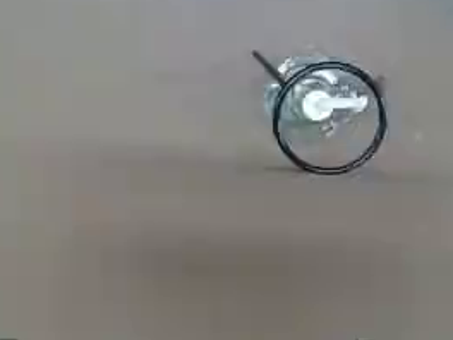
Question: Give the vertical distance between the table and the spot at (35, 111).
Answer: 0.0 cm

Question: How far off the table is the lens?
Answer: 59.4 cm

